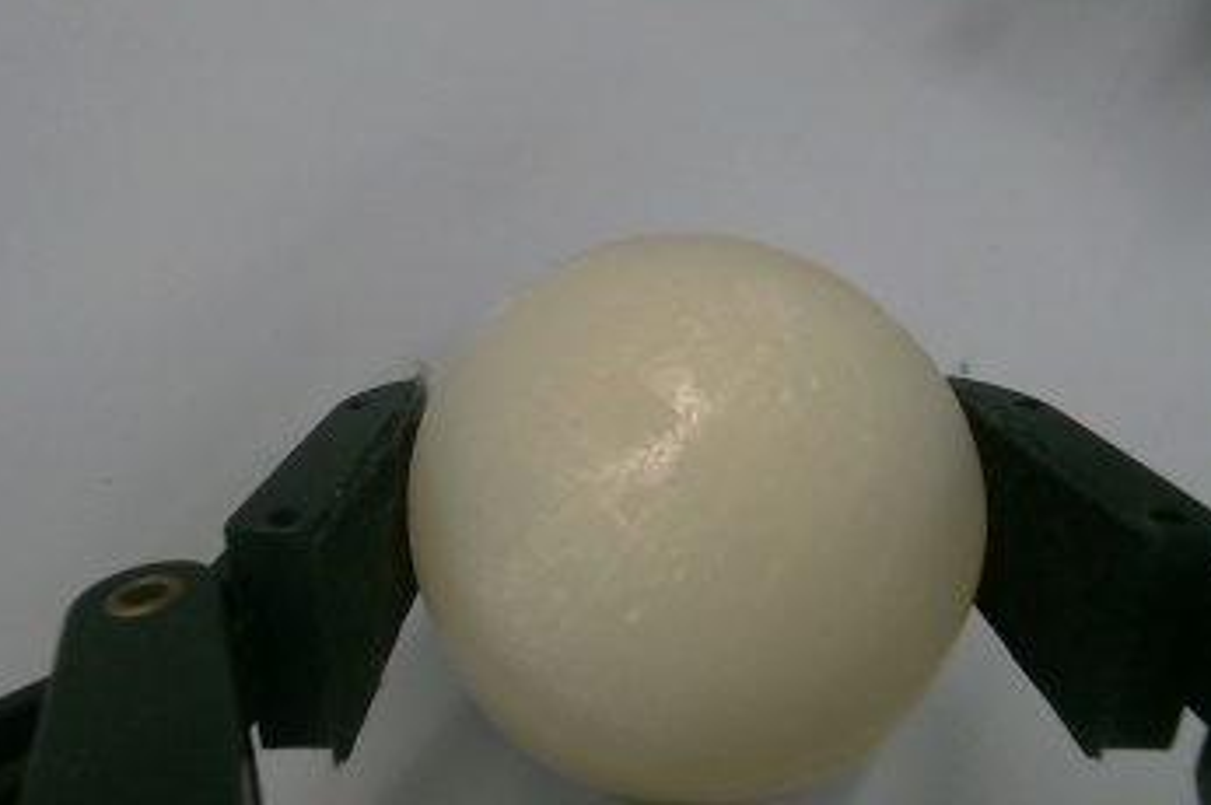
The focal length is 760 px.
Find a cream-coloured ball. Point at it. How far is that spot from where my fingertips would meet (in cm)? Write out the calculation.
Where the fingertips would meet: pixel (667, 435), depth ~ 11.4 cm
Cream-coloured ball: pixel (698, 481), depth ~ 7.3 cm
Ahead = object depth - fingertip depth = 7.3 - 11.4 = -4.1 cm
Right of the fingertips ~ 0.0 cm
Down from the fingertips ~ 0.2 cm
Distance = sqrt(ahead**2 + right**2 + down**2) = sqrt((-4.1)**2 + 0.0**2 + 0.2**2) = 4.1 cm
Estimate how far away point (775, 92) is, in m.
0.175
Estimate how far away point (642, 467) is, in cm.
7.4
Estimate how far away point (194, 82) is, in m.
0.173
